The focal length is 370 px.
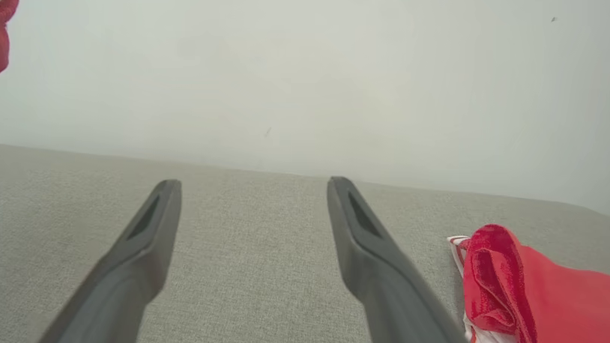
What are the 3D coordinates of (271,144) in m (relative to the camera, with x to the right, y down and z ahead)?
(-0.058, -0.046, 0.631)

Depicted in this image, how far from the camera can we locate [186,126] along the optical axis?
2.063 feet

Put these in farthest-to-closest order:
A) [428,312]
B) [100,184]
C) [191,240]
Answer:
1. [100,184]
2. [191,240]
3. [428,312]

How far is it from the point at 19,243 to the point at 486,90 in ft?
2.03

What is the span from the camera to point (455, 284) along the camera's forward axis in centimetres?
32.5

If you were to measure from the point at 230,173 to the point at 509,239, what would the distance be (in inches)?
12.72

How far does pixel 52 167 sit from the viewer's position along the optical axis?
45.0 centimetres

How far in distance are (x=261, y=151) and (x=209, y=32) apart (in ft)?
0.69

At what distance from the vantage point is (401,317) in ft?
0.24

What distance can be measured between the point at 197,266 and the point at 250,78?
359 mm

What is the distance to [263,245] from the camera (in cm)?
34.5

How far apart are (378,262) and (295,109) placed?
53.3 centimetres

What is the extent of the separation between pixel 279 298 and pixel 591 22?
553 millimetres

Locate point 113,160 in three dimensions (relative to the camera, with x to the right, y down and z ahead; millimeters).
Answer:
(-268, -16, 491)

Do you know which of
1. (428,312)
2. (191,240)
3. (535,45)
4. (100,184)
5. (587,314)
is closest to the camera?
(428,312)

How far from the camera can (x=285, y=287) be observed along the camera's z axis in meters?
0.30

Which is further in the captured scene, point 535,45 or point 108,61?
point 108,61

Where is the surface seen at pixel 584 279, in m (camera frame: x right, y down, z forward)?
(0.218, 0.085, 0.301)

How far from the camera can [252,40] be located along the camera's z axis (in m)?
0.56

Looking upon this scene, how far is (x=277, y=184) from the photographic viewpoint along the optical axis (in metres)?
0.46

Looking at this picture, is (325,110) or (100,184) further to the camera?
(325,110)

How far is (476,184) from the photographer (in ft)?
2.06
